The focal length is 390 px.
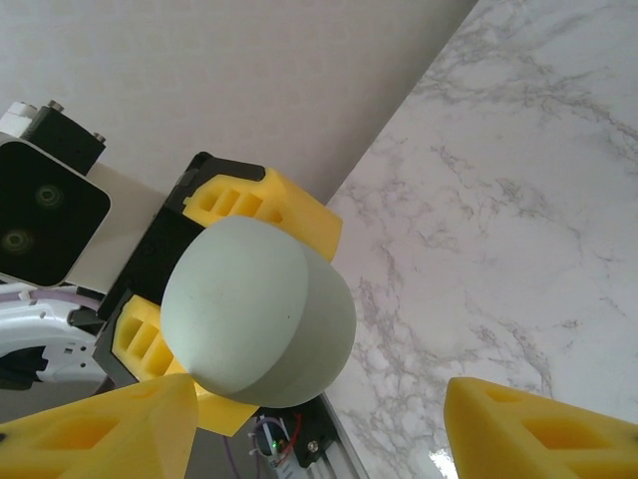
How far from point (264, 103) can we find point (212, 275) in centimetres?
63.6

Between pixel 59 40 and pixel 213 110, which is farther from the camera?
pixel 213 110

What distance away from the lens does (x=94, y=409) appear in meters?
0.071

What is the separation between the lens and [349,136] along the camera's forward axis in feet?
2.544

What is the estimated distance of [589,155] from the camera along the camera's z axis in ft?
1.390

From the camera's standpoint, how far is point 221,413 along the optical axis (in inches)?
4.69

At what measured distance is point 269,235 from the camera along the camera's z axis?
9.6 cm

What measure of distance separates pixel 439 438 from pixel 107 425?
0.419m

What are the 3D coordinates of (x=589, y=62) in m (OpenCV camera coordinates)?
(0.327, -0.218, 0.472)

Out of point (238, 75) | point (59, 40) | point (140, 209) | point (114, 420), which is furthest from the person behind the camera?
point (238, 75)

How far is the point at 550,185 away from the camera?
44.2 centimetres

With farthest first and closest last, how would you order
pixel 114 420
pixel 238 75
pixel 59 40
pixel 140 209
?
pixel 238 75 > pixel 59 40 > pixel 140 209 > pixel 114 420

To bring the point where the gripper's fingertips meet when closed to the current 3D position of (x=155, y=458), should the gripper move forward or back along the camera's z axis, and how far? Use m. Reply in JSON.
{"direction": "back", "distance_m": 0.022}

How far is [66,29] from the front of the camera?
516mm

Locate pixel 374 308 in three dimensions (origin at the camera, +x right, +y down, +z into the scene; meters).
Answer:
(0.078, 0.093, 0.556)

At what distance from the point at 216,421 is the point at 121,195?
4.01 inches

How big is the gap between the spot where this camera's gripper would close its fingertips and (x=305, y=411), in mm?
501

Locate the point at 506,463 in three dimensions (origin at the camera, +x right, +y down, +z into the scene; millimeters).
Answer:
(31, 36, 64)

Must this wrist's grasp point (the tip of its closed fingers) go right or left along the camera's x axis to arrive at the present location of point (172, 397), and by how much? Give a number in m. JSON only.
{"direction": "left", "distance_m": 0.030}

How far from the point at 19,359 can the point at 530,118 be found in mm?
657

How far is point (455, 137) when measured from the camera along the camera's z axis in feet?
1.912

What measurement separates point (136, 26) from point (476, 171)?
0.512 m

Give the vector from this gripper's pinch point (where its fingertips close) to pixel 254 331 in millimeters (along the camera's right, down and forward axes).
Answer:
(-14, -16, -9)

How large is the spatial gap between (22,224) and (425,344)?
1.412 ft

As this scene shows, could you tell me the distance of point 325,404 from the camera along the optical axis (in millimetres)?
546

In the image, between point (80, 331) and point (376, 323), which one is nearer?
point (80, 331)

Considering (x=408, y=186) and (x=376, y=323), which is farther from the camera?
(x=408, y=186)
